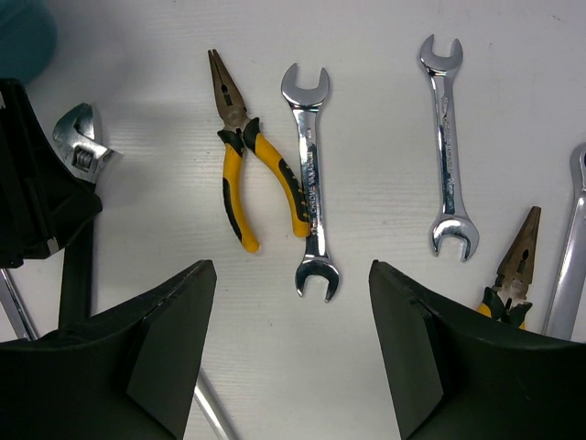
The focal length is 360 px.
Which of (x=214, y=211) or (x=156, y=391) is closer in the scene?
(x=156, y=391)

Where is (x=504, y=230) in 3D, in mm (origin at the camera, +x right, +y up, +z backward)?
(159, -9, -266)

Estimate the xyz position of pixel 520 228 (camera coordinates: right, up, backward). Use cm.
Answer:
(17.1, -0.8, -26.5)

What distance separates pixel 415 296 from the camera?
99 millimetres

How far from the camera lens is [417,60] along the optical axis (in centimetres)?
27.6

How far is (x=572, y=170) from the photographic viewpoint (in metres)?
0.264

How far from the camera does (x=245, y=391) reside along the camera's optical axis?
0.274 m

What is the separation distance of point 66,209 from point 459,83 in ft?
0.977

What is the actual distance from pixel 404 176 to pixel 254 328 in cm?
16.2

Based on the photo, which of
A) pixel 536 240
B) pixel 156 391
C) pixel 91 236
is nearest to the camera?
pixel 156 391

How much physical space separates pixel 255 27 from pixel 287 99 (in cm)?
6.6

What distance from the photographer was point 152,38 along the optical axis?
29.1 cm

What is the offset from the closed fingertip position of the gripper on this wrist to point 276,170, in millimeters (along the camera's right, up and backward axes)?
(-9, 56, -118)

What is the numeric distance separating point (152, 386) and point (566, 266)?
292 millimetres

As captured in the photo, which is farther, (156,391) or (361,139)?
(361,139)

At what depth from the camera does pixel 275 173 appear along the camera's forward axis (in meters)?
0.270

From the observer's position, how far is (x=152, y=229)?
0.932ft

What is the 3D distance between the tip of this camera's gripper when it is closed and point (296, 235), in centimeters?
12.0

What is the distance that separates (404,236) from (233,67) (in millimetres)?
187

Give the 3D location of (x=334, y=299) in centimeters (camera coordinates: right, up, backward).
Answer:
(3.4, -6.1, -27.2)

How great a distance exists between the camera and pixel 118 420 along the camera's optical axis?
0.236ft

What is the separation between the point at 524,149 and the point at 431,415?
0.834 ft

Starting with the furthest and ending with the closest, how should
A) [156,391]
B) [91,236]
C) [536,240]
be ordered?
1. [91,236]
2. [536,240]
3. [156,391]

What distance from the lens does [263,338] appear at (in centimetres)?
27.4

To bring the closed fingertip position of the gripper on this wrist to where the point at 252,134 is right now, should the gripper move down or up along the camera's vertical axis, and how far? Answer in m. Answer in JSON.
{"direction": "up", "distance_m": 0.084}

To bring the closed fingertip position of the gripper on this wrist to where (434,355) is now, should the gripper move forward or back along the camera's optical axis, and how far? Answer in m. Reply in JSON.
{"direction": "back", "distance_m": 0.070}
